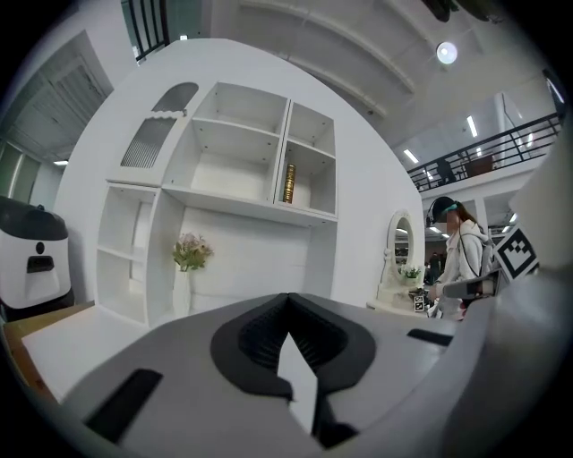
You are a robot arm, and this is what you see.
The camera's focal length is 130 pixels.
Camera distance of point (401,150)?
~364.4 cm.
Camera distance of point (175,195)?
~42.2 cm.
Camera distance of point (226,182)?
~64.9 cm.
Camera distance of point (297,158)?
~64.3 cm.
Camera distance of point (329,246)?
~59.0 cm.
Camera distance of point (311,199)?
~78.4 cm.
